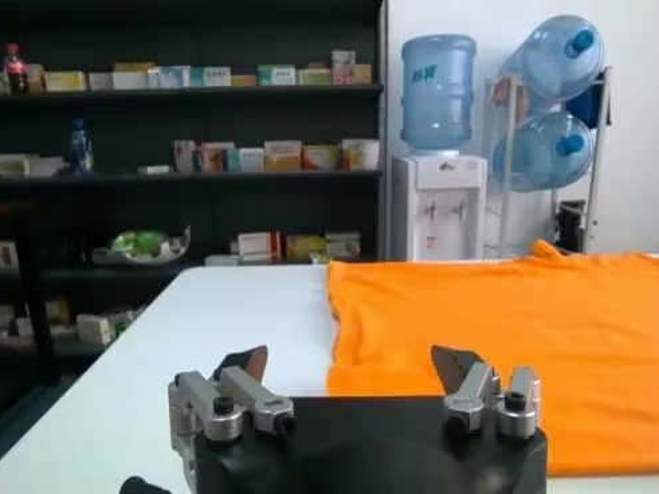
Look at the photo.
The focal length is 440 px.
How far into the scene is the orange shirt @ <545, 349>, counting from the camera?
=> The camera is 430 mm from the orange shirt @ <545, 349>.
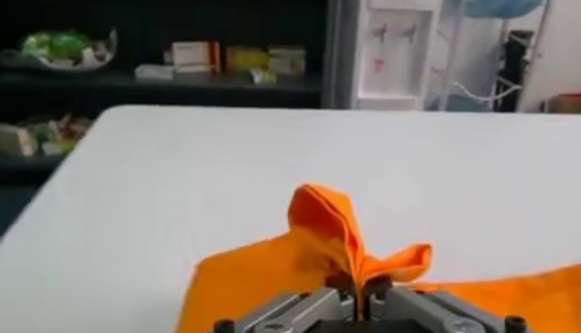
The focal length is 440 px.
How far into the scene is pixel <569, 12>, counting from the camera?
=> The camera is 1869 mm from pixel <569, 12>.
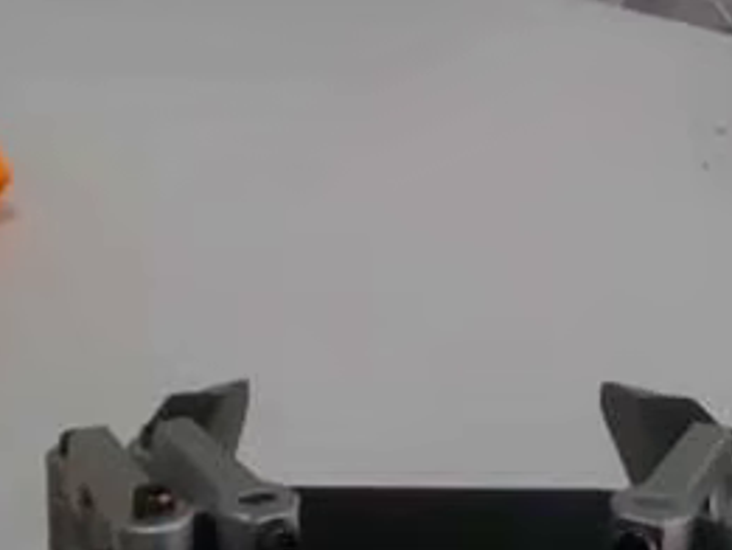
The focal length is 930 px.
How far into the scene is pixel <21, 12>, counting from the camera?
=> The camera is 515 mm from pixel <21, 12>.
